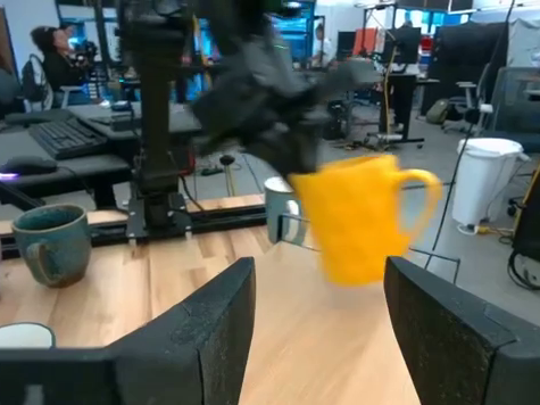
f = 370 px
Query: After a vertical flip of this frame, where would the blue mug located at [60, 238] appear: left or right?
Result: left
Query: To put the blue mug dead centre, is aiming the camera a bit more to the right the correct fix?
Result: no
